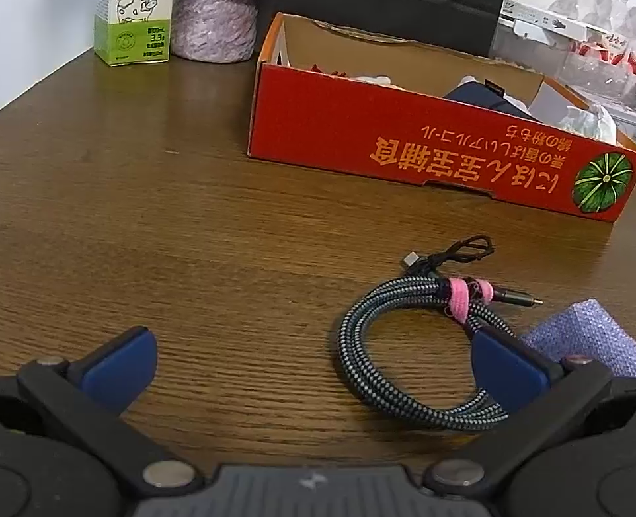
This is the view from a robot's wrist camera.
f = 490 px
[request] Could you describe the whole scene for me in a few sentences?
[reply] A gripper with blue pads on its two fingers is open over a brown wood-grain table, where a coiled braided cable is held together with a pink tie beside a purple-grey piece of material. Behind them is an open red cardboard box with upside-down yellow lettering and assorted items inside. A green and white carton and a pale purple, textured object stand near the back.
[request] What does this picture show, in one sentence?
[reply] It shows a gripper's view of a wooden table with a coiled cable, a red open box and a few other items on it.
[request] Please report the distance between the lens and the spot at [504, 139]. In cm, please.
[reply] Along the camera's viewing axis, the spot at [504, 139] is 33.2 cm out.
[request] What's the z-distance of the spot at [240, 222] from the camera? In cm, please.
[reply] Looking through the camera, the spot at [240, 222] is about 28.0 cm away.
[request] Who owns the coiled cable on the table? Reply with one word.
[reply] Unknown
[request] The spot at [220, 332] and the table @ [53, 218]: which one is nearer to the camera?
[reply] Of the spot at [220, 332] and the table @ [53, 218], the one in front from the camera's view is the spot at [220, 332].
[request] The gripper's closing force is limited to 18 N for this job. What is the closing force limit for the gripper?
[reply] The closing force limit is 18 N.
